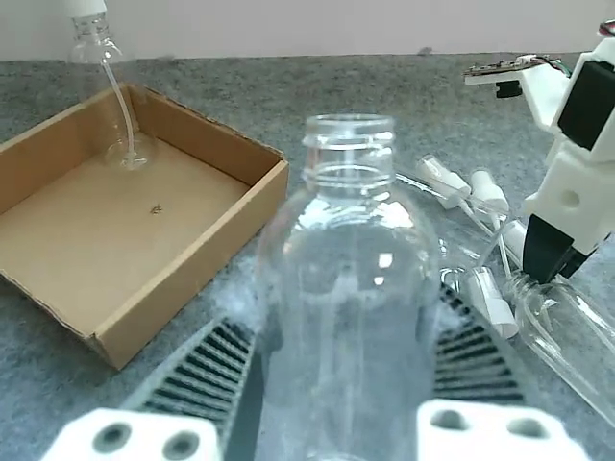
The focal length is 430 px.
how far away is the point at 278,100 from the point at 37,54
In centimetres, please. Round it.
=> 22
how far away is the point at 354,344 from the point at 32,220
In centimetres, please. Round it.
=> 26
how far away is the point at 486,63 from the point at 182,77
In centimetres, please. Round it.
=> 31
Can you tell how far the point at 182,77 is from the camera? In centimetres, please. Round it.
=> 40
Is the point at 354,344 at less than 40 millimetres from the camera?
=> No.
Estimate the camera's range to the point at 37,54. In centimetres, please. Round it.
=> 40
